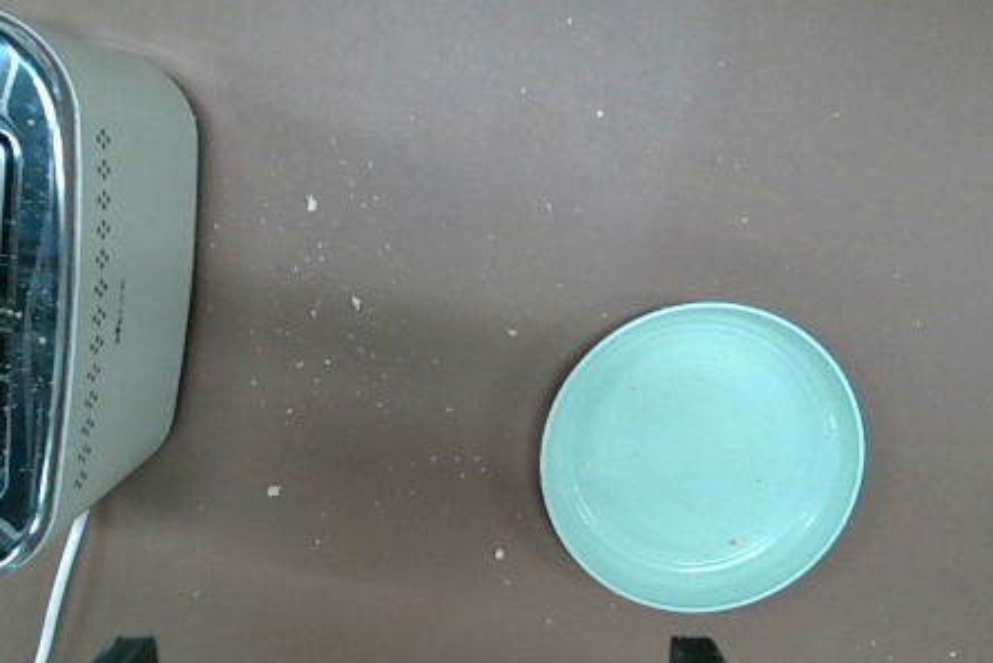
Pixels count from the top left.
[request] To move the toaster farther from the middle of the picture, which way would it have to go, left or right?
[reply] left
[request] If one arm comes in from the left edge of the photo and another from the right, which arm is nearer to the toaster, right or left?
[reply] left
[request] If the image were mistakenly rotated a full 360 degrees, which side of centre would the plate seen at 704,440 land on, left or right?
[reply] right
